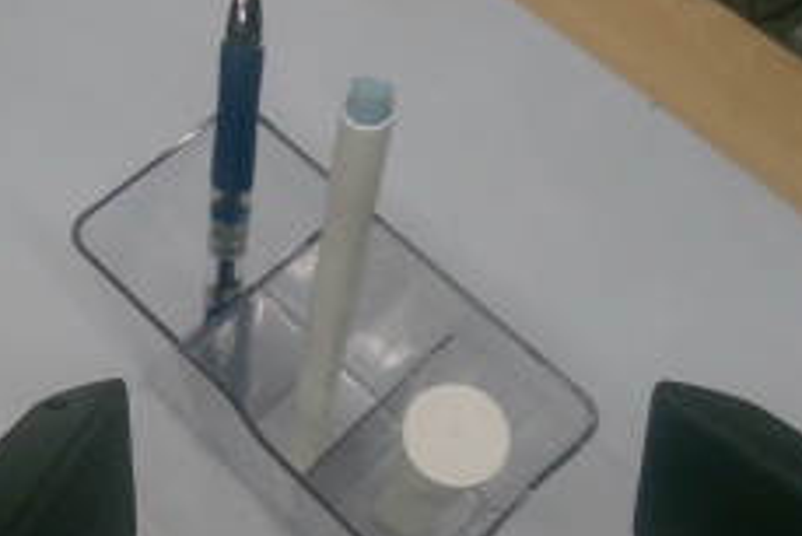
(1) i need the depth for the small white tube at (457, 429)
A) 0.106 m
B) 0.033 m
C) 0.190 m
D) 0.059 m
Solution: C) 0.190 m
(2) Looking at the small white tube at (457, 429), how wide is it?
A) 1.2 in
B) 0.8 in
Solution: B) 0.8 in
